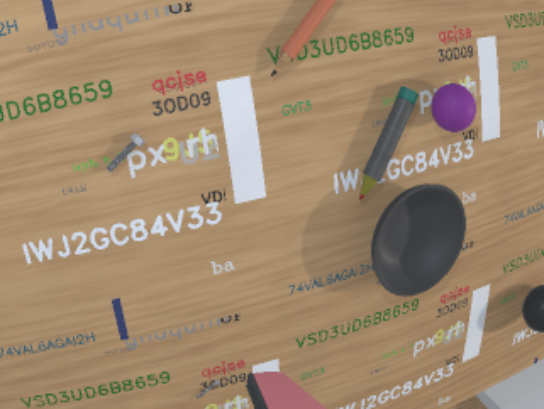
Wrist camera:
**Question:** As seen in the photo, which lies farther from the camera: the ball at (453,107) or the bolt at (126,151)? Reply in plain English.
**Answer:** The farther one is the ball.

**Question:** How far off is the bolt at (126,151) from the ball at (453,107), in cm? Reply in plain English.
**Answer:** It's about 28.0 cm.

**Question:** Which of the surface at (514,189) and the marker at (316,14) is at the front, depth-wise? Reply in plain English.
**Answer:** Looks like the marker at (316,14).

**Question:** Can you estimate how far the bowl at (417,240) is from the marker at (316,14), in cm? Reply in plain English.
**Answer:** Around 23.8 cm, point to point.

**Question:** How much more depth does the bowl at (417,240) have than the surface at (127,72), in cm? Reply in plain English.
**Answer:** Roughly 14.2 cm.

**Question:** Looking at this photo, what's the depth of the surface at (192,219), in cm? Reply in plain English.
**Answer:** Depth: 41.4 cm.

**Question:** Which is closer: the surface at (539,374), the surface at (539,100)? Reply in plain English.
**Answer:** The surface at (539,100) is nearer.

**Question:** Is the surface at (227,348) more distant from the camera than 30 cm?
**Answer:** yep

